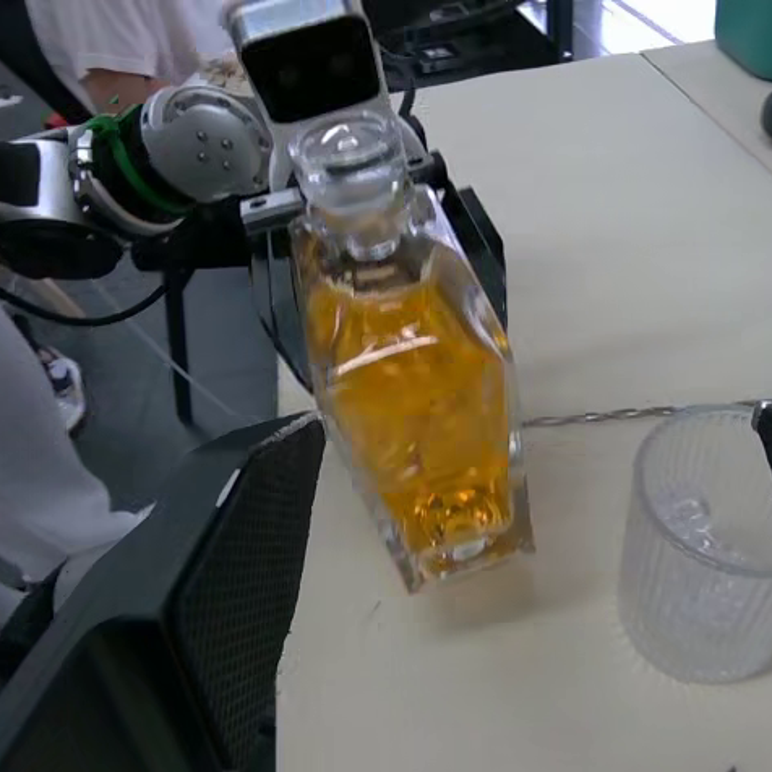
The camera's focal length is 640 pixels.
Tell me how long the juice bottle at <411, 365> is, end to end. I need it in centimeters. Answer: 14.5 centimeters
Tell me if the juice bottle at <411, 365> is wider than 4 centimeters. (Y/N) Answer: Y
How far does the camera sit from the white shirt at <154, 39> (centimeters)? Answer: 92.3 centimeters
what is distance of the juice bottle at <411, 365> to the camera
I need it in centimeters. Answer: 16.0 centimeters
